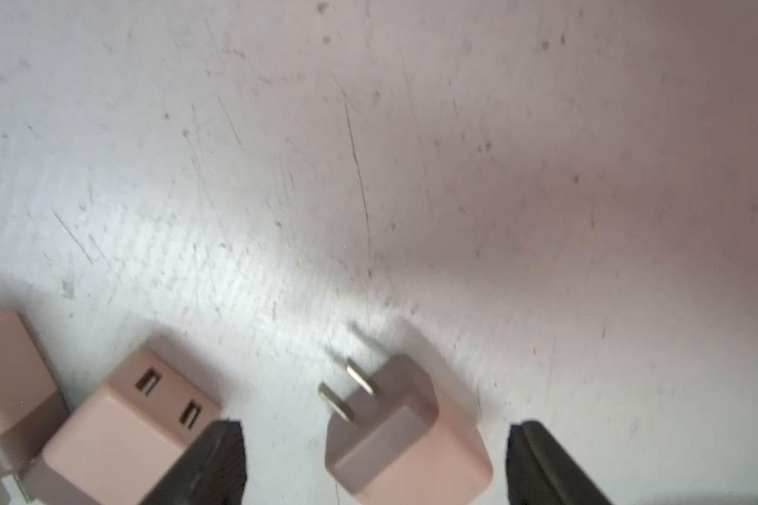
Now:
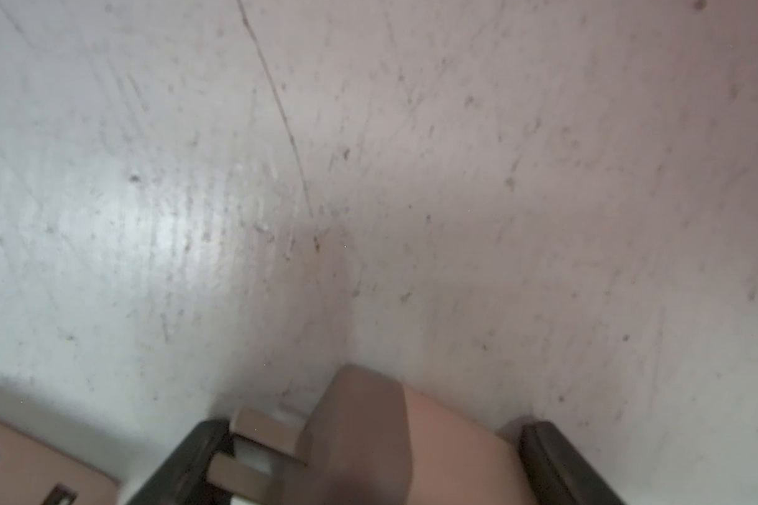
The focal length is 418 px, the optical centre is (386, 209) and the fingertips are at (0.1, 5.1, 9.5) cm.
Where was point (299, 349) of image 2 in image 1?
[352, 330]
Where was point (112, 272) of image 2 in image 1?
[252, 274]
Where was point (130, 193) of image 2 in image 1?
[274, 231]
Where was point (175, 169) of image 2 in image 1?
[301, 222]
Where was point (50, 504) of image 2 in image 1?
[190, 409]
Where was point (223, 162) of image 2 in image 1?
[327, 221]
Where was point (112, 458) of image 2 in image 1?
[219, 391]
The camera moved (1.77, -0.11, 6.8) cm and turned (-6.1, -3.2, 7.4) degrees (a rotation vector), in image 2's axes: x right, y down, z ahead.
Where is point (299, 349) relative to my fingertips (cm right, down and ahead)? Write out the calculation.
Match in image 1: (352, 330)
Lens distortion: small
With the camera's turn undone = (352, 330) rotated by (6.1, 3.2, -7.4) degrees = (389, 285)
Parallax in x = 389 − 299 = 90 px
Pixels from centre = 389 − 386 = 3 px
Depth = (focal length × move right − pixels from centre × move ahead) / parallax = (418 × 1.77 − 3 × 6.8) / 90 = (739.86 − 20.4) / 90 = 719.46 / 90 = 8.0 cm
Right of the camera ≈ -1.7 cm
Down from the camera ≈ 2.5 cm
Offset = (right, down, depth) − fingertips = (-1.7, 2.5, 8.0) − (0.1, 5.1, 9.5) = (-1.8, -2.6, -1.5) cm
Between the fingers? no
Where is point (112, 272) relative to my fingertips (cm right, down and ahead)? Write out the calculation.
Match in image 1: (252, 274)
Lens distortion: small
With the camera's turn undone = (252, 274) rotated by (6.1, 3.2, -7.4) degrees = (285, 243)
Parallax in x = 285 − 112 = 173 px
Pixels from centre = 285 − 386 = -101 px
Depth = (focal length × move right − pixels from centre × move ahead) / parallax = (418 × 1.77 − (-101) × 6.8) / 173 = (739.86 − (-686.8)) / 173 = 1426.66 / 173 = 8.2 cm
Right of the camera = (x − centre x) × depth / focal length = (112 − 386) × 8.2 / 418 = -5.4 cm
Down from the camera = (y − centre y) × depth / focal length = (272 − 209) × 8.2 / 418 = 1.2 cm
Offset = (right, down, depth) − fingertips = (-5.4, 1.2, 8.2) − (0.1, 5.1, 9.5) = (-5.5, -3.9, -1.3) cm
Between the fingers? no
